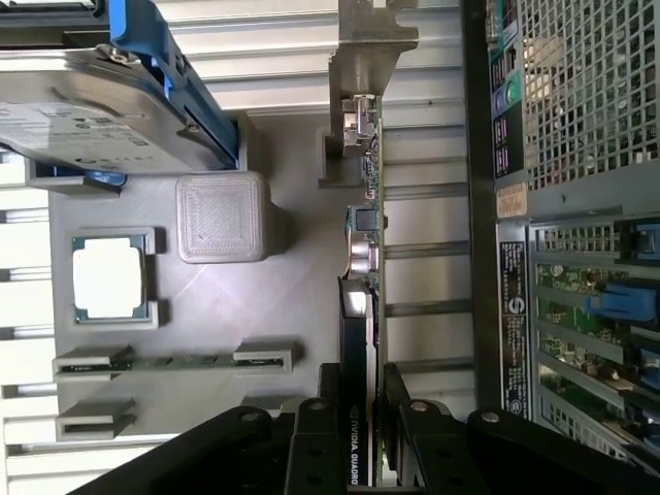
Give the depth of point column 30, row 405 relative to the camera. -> ~27.4 centimeters
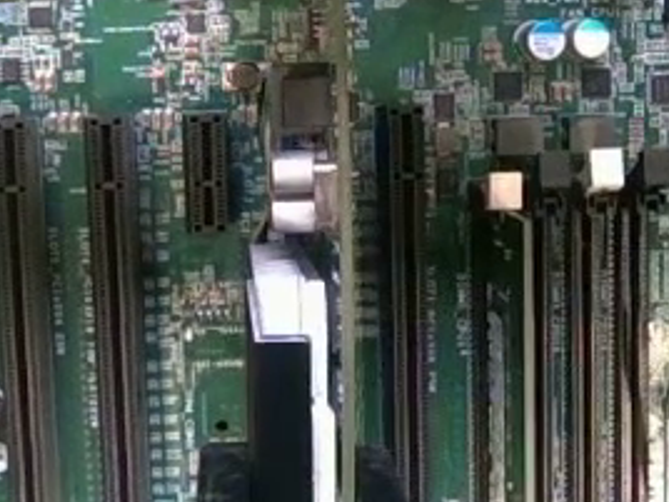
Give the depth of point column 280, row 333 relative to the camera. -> ~14.5 centimeters
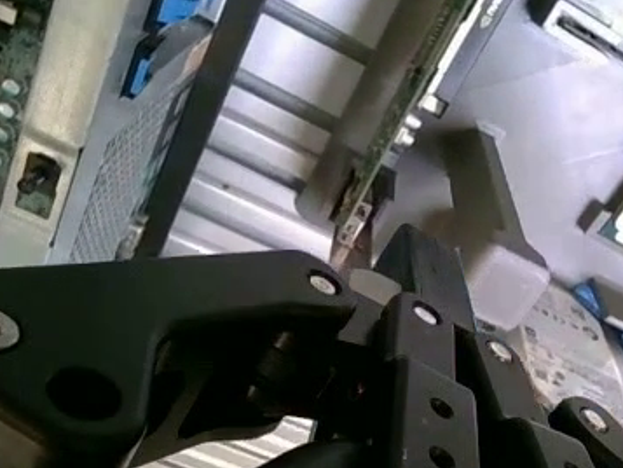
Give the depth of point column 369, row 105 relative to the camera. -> ~35.6 centimeters
